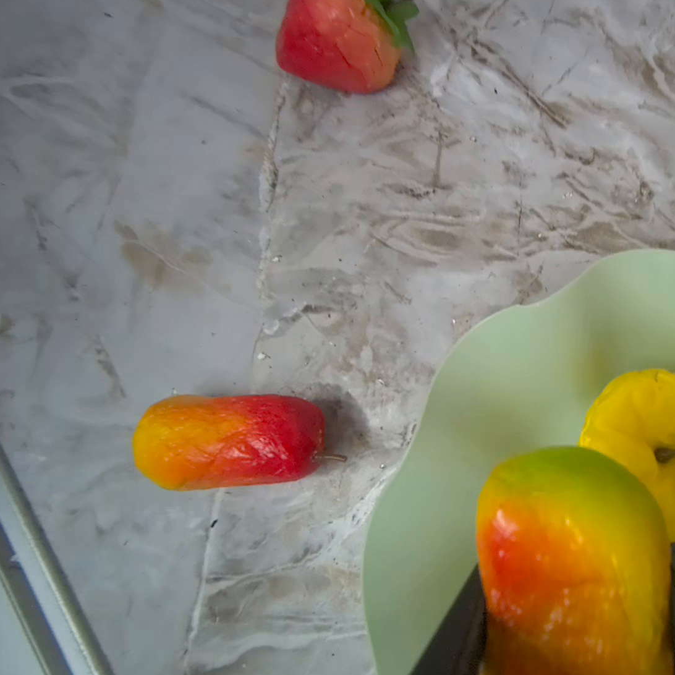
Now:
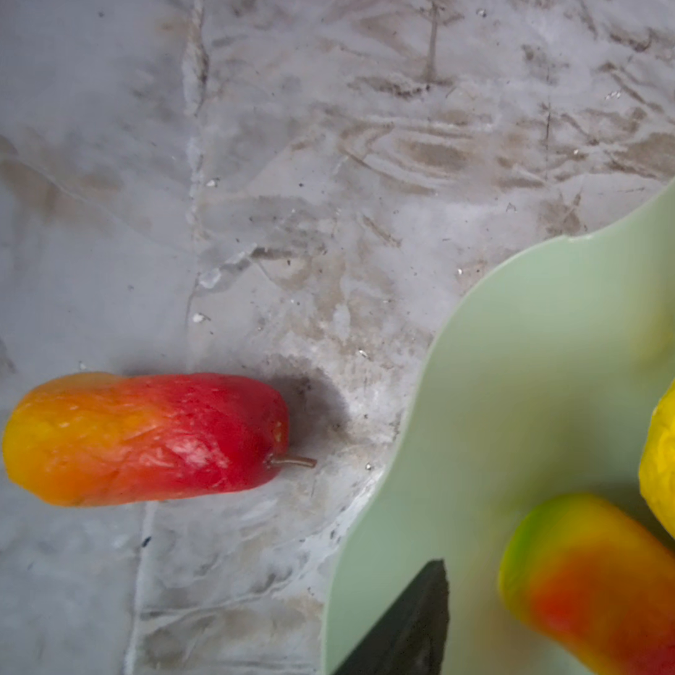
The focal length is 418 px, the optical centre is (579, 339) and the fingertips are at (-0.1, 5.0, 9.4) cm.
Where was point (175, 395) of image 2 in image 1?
[253, 408]
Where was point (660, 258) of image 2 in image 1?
[580, 315]
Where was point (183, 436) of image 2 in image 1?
[259, 436]
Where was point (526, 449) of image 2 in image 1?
[497, 446]
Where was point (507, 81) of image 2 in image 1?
[491, 186]
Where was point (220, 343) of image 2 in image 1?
[276, 374]
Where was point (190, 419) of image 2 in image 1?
[264, 424]
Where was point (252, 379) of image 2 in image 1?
[302, 399]
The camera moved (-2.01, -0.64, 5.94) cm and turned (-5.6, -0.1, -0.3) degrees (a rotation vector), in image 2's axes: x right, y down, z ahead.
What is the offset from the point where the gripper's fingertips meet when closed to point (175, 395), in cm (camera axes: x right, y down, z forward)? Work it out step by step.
In image 1: (253, 408)
Lens distortion: small
Without the rotation = (253, 408) rotated by (5.6, 0.1, 0.3) degrees = (258, 365)
Shift in x = 258 - 175 = 83 px
Pixels from centre = 258 - 579 = -321 px
Depth = (focal length × move right - pixels from centre × move ahead) / shift = (418 × (-2.01) - (-321) × 5.94) / 83 = (-840.18 - (-1906.74)) / 83 = 1066.56 / 83 = 12.9 cm
Right of the camera = (x - centre x) × depth / focal length = (175 - 579) × 12.9 / 418 = -12.5 cm
Down from the camera = (y - centre y) × depth / focal length = (395 - 339) × 12.9 / 418 = 1.7 cm
From the fingertips = (right, down, depth) - fingertips = (-12.5, 1.7, 12.9) - (-0.1, 5.0, 9.4) = (-12.4, -3.3, 3.5) cm
Between the fingers? no
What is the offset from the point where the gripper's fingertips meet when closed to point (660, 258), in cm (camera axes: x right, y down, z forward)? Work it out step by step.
In image 1: (580, 315)
Lens distortion: small
Without the rotation = (580, 315) rotated by (5.6, 0.1, 0.3) degrees = (581, 274)
Shift in x = 581 - 660 = -79 px
Pixels from centre = 581 - 579 = 2 px
Depth = (focal length × move right - pixels from centre × move ahead) / shift = (418 × (-2.01) - 2 × 5.94) / (-79) = (-840.18 - 11.88) / (-79) = -852.06 / (-79) = 10.8 cm
Right of the camera = (x - centre x) × depth / focal length = (660 - 579) × 10.8 / 418 = 2.1 cm
Down from the camera = (y - centre y) × depth / focal length = (258 - 339) × 10.8 / 418 = -2.1 cm
From the fingertips = (right, down, depth) - fingertips = (2.1, -2.1, 10.8) - (-0.1, 5.0, 9.4) = (2.2, -7.1, 1.4) cm
Between the fingers? no
